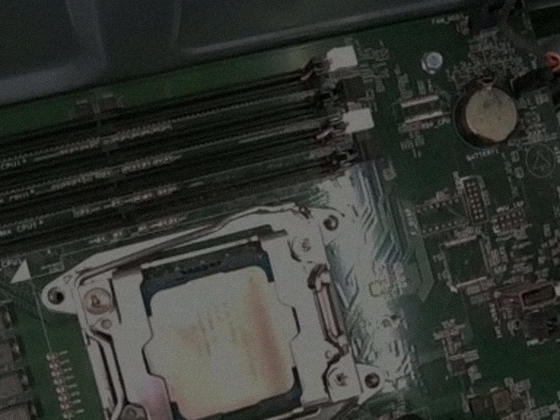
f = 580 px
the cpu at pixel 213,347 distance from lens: 180 mm.
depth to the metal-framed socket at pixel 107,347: 175 mm.
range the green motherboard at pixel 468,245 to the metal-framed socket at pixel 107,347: 131 mm.
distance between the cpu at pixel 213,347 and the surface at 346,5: 116 mm.
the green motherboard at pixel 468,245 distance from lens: 213 mm.
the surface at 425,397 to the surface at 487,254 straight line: 56 mm.
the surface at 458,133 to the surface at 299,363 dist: 101 mm.
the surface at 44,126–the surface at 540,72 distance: 168 mm.
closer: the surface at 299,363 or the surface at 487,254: The surface at 299,363.
